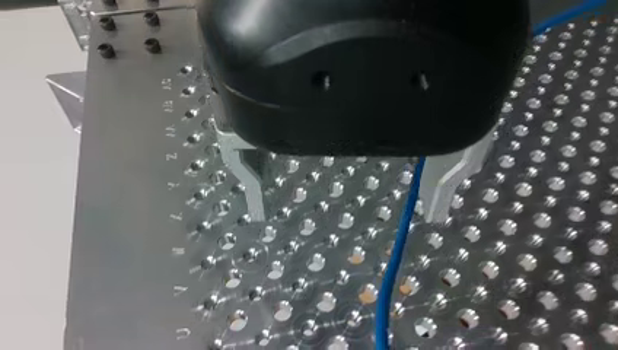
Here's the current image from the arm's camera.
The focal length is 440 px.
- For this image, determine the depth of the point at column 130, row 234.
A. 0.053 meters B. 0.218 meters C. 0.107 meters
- B
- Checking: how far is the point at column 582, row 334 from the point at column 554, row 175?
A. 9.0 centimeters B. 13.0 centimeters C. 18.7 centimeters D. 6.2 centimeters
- A
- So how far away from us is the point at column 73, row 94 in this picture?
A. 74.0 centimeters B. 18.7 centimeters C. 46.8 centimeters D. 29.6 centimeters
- D
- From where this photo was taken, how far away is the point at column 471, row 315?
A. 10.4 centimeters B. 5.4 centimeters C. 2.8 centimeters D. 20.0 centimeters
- D
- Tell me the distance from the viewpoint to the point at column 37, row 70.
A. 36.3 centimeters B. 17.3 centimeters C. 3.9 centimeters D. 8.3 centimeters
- A
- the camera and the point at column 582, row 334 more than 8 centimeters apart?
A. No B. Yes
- B
